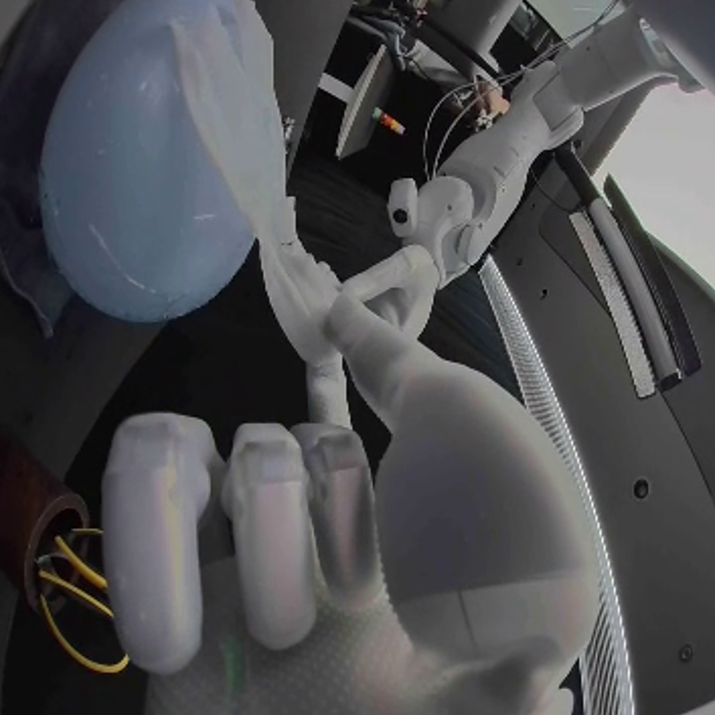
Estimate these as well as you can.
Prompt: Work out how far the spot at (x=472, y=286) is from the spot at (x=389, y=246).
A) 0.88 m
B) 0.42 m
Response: A)

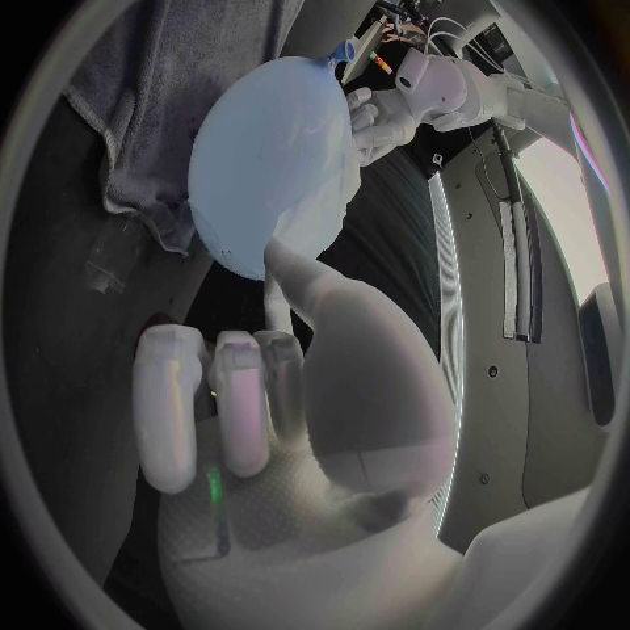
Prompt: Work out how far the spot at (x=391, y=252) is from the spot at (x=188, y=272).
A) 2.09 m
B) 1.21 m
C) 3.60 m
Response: B)

